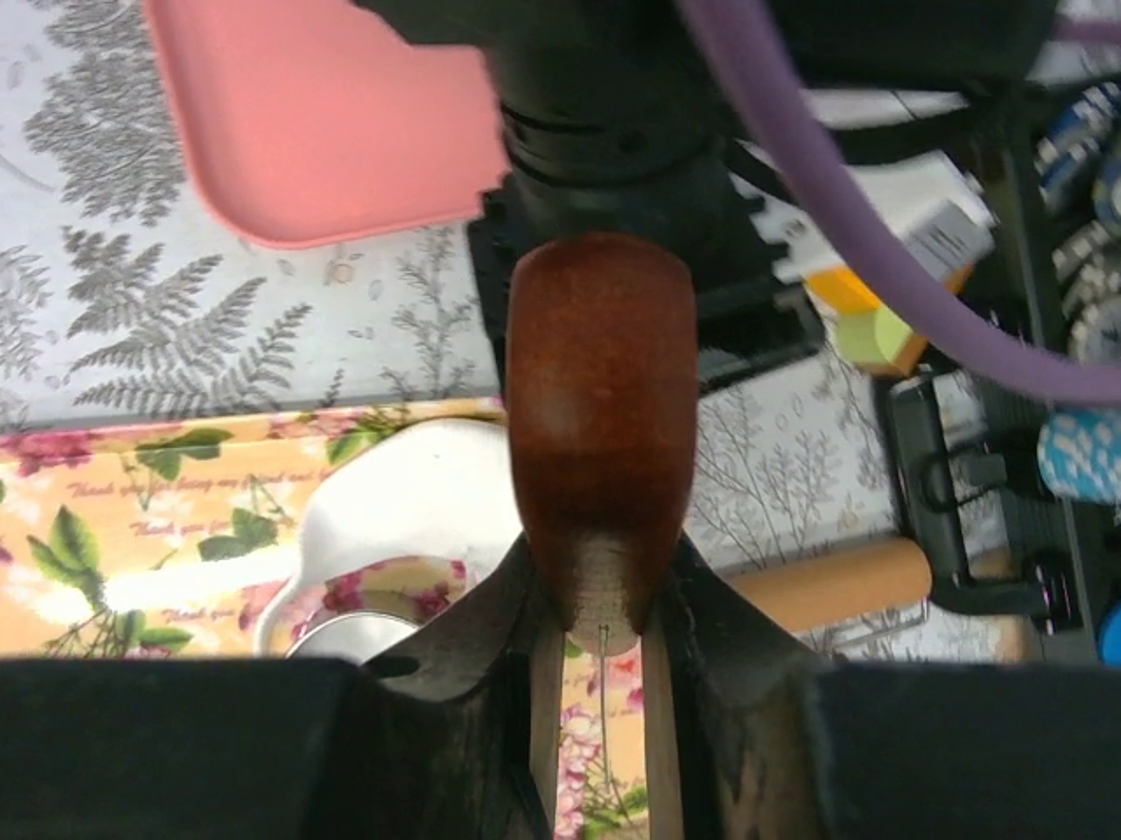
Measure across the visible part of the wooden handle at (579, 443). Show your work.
Real span ≈ 1.6 cm
Edges: (510, 443), (694, 443)
Span in pixels = 694 - 510 = 184 px
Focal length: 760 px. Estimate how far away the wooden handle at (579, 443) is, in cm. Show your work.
Distance = focal length × real span / span in pixels = 760 × 1.6 / 184 = 6.6 cm
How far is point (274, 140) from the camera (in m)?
0.292
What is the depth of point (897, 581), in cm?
34.9
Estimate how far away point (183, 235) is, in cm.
29.0
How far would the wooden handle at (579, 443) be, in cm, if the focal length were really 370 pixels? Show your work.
Distance = focal length × real span / span in pixels = 370 × 1.6 / 184 = 3.2 cm
